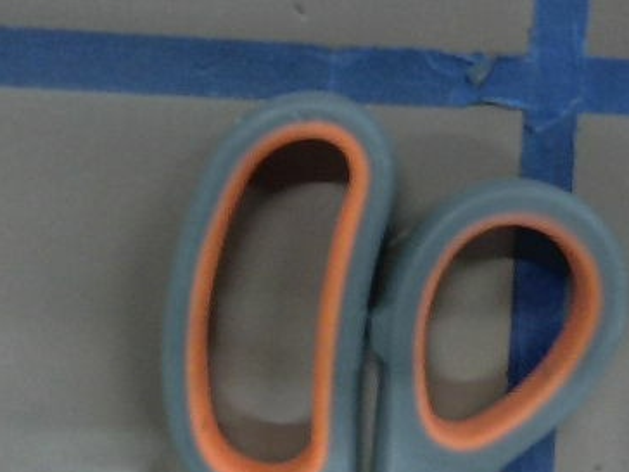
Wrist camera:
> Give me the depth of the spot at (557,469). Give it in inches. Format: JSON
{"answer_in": 5.9}
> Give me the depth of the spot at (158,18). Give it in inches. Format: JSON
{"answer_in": 5.5}
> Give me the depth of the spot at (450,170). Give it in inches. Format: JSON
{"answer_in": 5.7}
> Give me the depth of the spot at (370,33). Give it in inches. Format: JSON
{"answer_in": 5.6}
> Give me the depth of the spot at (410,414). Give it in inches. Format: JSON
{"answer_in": 5.4}
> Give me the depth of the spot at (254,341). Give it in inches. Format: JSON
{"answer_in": 5.7}
